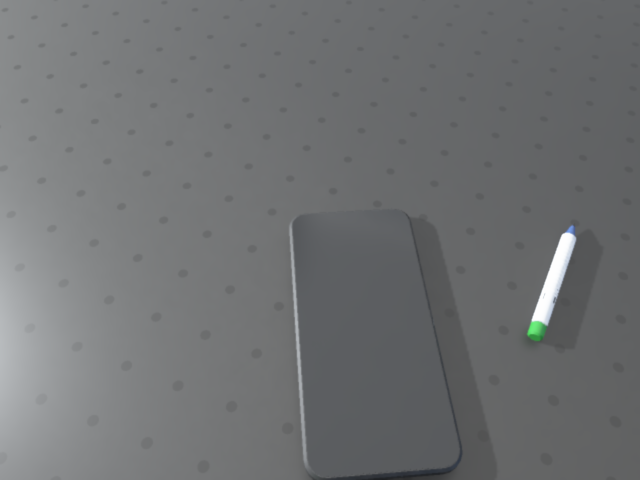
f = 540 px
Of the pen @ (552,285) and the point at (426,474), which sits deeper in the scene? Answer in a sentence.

I'd go with the pen @ (552,285).

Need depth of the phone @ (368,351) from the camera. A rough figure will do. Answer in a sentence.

The camera is 29 cm from the phone @ (368,351).

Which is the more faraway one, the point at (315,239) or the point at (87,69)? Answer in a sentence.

The point at (87,69) is farther.

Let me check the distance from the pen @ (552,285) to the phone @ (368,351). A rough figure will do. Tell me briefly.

~12 cm

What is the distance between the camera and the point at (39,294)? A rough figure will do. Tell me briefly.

Maybe 31 cm.

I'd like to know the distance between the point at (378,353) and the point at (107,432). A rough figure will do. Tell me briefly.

roughly 14 cm

